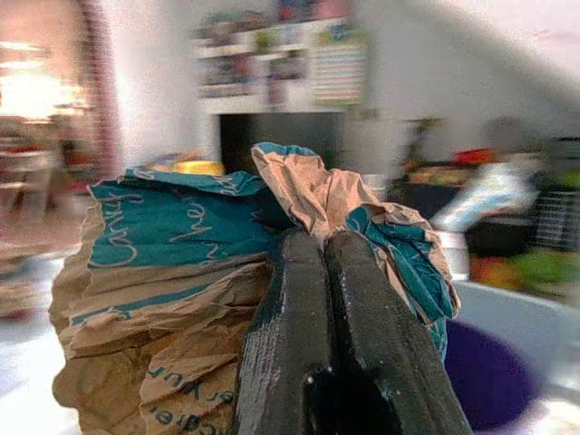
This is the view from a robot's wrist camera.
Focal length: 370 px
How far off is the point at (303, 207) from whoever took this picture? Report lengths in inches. 4.1
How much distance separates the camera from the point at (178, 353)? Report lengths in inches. 3.6
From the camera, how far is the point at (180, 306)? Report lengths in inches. 3.9
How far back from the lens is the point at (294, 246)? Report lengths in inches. 3.4
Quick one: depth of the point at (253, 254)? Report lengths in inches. 4.5
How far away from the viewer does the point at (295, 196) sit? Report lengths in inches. 4.2
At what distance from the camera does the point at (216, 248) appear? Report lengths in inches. 4.4
